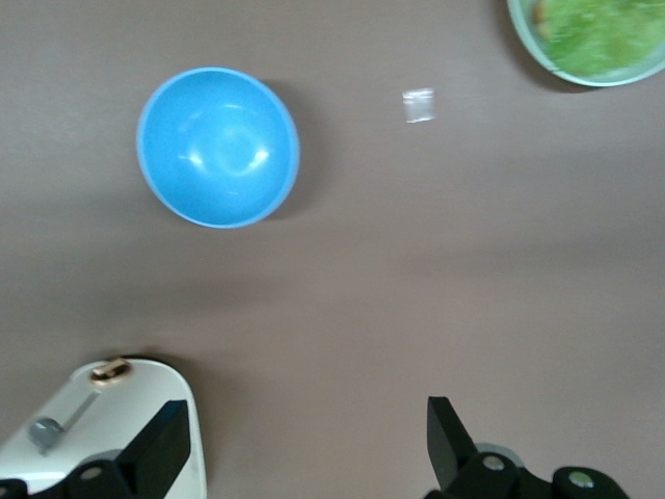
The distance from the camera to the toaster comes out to 13.4 in.
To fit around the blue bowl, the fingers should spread 5.4 in.
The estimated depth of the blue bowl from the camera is 15.1 in.
